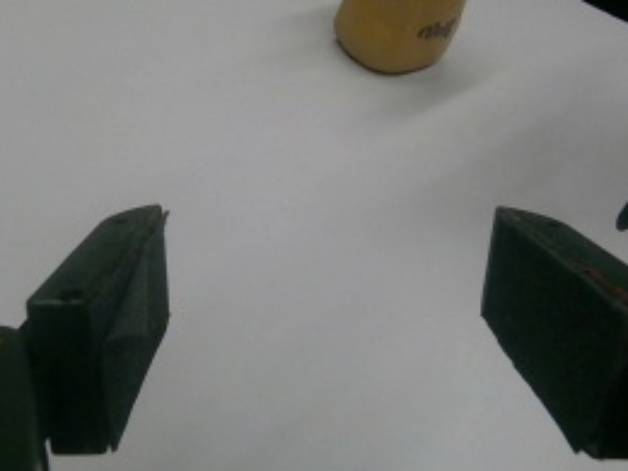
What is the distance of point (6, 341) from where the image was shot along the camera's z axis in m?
0.07

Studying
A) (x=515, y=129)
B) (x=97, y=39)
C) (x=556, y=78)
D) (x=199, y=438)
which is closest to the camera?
(x=199, y=438)

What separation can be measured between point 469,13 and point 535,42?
0.196 feet

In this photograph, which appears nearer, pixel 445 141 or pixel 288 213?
pixel 288 213

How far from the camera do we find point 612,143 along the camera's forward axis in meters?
0.36

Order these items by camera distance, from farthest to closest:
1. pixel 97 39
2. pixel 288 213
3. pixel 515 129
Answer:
pixel 515 129, pixel 97 39, pixel 288 213

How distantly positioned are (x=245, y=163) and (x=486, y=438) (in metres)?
0.17

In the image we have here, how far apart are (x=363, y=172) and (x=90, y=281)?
231 mm

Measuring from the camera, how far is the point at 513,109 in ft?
1.21

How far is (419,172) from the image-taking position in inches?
11.84

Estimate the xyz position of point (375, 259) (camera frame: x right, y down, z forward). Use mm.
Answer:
(28, 11, 251)

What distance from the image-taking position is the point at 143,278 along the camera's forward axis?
0.274ft

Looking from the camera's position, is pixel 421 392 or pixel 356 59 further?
pixel 356 59

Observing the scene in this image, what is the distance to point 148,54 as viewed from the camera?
0.32 metres

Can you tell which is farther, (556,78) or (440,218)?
(556,78)

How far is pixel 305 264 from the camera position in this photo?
9.42 inches

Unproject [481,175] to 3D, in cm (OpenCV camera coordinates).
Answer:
(9.7, -3.5, 31.2)

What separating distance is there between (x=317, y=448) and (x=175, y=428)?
50 mm

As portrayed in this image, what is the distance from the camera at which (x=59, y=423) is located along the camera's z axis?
6.9cm

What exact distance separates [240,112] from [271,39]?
0.09 metres

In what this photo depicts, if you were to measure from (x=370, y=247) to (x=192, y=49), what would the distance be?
0.600 ft

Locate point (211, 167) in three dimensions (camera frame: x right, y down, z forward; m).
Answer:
(-0.053, -0.035, 0.266)

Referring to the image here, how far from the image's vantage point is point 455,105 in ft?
1.17
